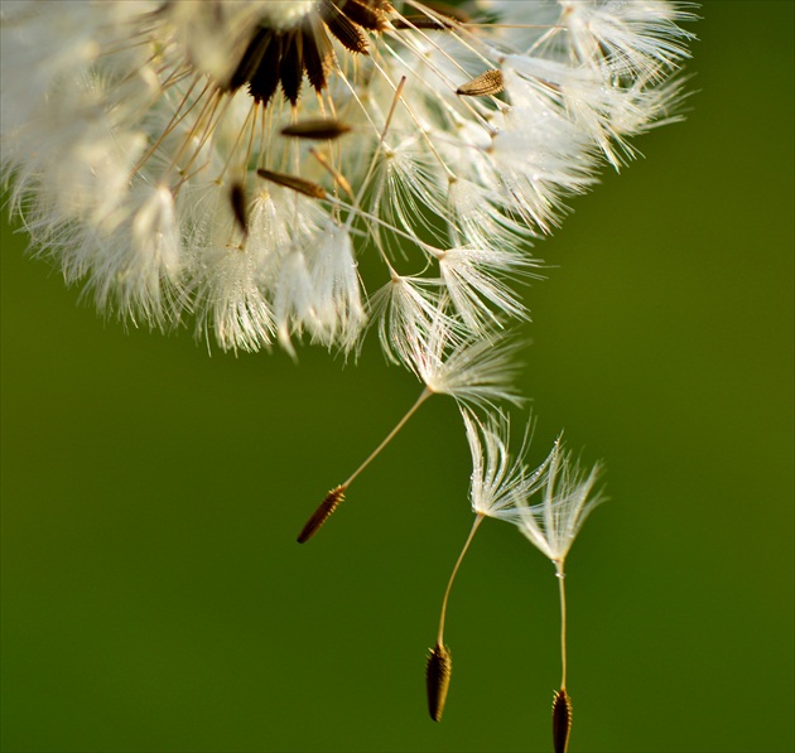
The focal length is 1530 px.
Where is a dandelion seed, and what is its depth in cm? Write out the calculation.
Location: (487, 502)
Opposite edges: (432, 717), (507, 419)
Span in pixels = √((507 - 432)² + (717 - 419)²) = 307 px
True span ≈ 1.5 cm
Depth = focal length × true span / span in pixels = 1530 × 1.5 / 307 = 7.5 cm
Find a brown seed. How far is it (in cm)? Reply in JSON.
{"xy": [438, 680], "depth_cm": 7.2}
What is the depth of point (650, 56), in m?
0.070
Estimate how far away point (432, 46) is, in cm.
7.4
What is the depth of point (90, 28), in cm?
6.3
